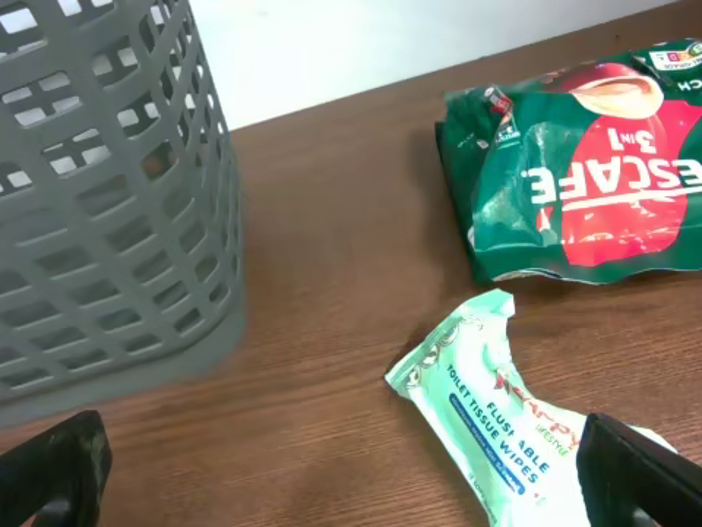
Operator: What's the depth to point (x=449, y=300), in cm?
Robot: 31.1 centimeters from the camera.
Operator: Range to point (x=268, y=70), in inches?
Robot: It's 22.1 inches away.
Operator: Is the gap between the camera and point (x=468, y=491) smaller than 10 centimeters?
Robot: no
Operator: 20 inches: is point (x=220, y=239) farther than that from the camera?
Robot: no
